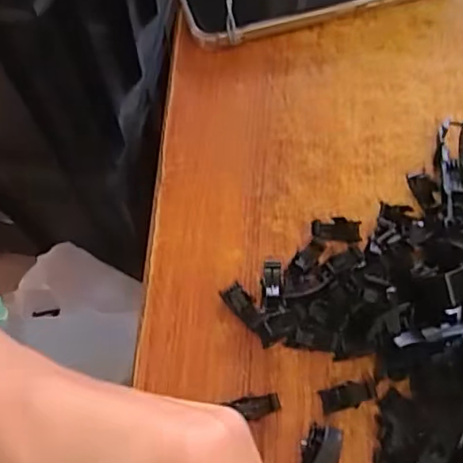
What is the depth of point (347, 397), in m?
0.27
